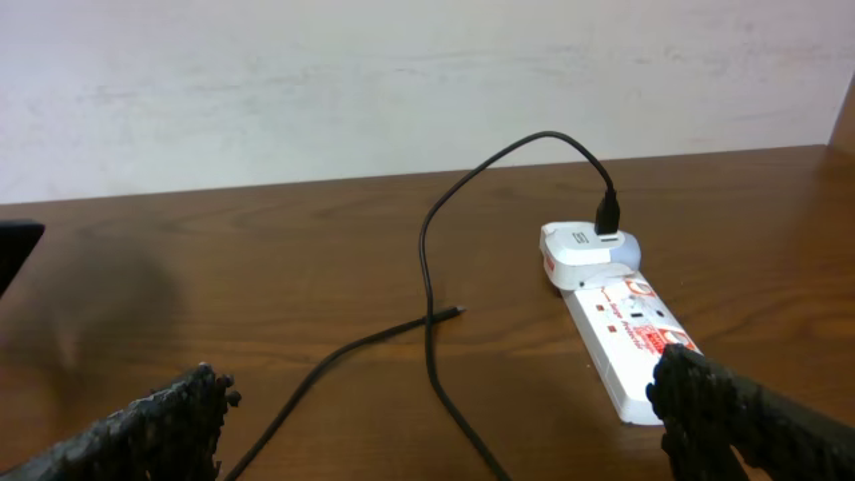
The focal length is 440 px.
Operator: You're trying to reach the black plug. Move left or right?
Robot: Right.
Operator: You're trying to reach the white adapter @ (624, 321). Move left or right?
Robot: Right.
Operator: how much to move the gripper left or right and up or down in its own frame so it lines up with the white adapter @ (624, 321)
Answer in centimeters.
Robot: 13.8 cm to the right, then 10.4 cm down.
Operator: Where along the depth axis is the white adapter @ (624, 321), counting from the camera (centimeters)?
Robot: 29.8 cm.
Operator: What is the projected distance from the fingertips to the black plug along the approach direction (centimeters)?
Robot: 24.0 cm.
